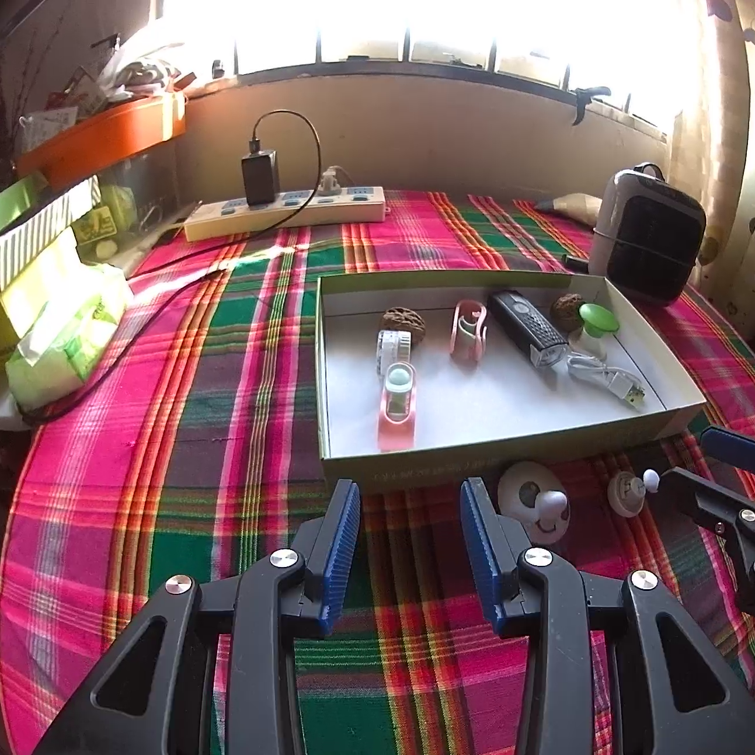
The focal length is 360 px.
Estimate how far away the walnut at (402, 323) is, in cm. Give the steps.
Actual size: about 2.9 cm
Edge pixels: (383, 313), (424, 335)
Size in the image = sqrt((424 - 383)^2 + (335 - 313)^2) = 47 px
Distance = focal length * actual size / size in the image = 360 * 2.9 / 47 = 22.2 cm
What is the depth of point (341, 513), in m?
0.10
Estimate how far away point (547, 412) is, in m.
0.21
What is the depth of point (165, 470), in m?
0.17
